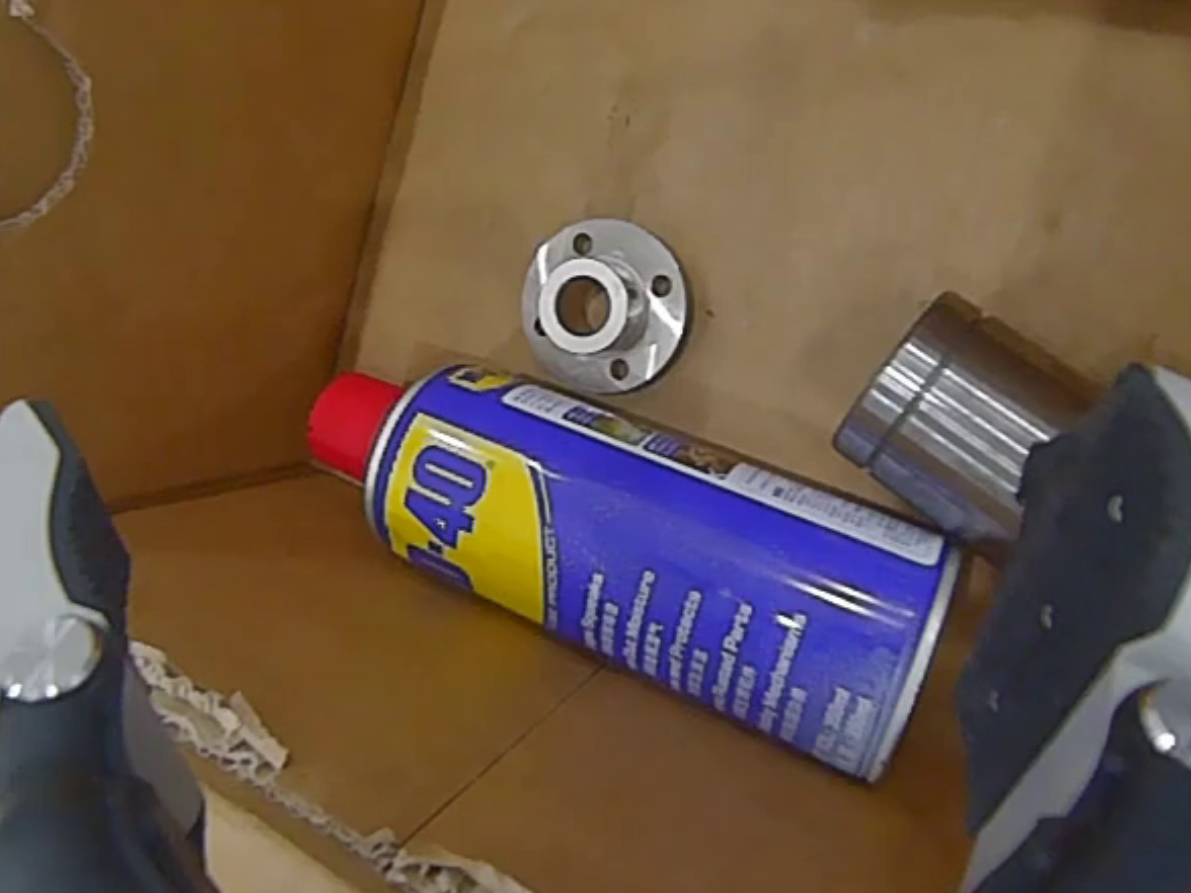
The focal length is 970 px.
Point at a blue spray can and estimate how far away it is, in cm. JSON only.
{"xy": [754, 594], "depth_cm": 23.7}
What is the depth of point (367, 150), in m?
0.34
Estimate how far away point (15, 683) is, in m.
0.09
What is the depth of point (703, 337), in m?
0.30
